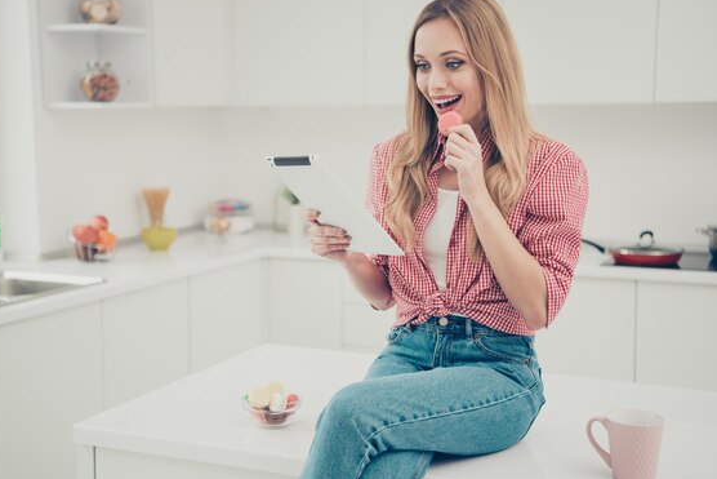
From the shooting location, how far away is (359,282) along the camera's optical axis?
193cm

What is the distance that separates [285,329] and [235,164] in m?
0.95

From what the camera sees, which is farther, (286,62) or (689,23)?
(286,62)

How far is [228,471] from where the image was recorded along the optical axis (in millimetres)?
1574

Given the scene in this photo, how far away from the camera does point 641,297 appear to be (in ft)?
10.6

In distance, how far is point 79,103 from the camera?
3.22 meters

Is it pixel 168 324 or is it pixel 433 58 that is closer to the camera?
pixel 433 58

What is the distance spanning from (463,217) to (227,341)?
6.56ft

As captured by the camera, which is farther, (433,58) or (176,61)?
(176,61)

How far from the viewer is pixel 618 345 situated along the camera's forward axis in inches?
129

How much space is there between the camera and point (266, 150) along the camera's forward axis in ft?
14.3

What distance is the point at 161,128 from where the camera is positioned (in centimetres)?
399

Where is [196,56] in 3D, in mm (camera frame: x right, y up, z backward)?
(-646, 731, -3777)

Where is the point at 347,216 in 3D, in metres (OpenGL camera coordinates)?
(-0.02, 0.04, -1.66)

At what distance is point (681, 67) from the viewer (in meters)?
3.32

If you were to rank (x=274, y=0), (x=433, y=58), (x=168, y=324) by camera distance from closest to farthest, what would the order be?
(x=433, y=58) < (x=168, y=324) < (x=274, y=0)

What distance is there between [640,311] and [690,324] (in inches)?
6.5

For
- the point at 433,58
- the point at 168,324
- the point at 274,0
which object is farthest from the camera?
the point at 274,0

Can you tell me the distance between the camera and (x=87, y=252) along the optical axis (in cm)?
330

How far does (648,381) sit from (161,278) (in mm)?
1690

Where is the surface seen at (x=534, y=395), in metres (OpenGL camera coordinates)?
(0.30, -0.27, -1.64)

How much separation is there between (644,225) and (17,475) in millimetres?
2447

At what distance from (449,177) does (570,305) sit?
1.58 metres
